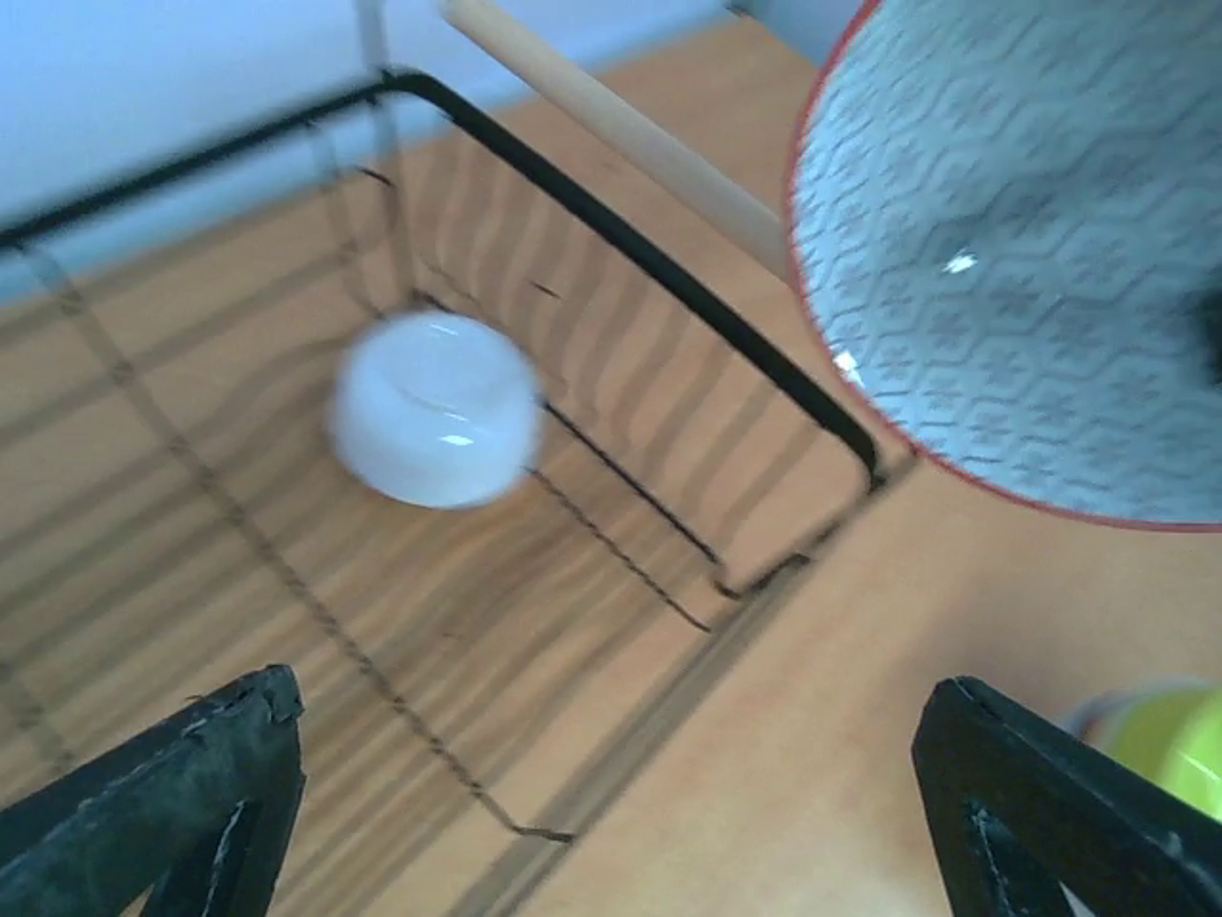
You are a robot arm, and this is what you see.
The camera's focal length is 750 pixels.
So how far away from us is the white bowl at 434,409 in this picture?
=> 37.1 cm
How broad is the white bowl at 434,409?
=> 10.9 cm
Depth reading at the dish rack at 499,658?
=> 38.9 cm
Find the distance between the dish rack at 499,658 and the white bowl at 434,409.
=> 13.3 cm
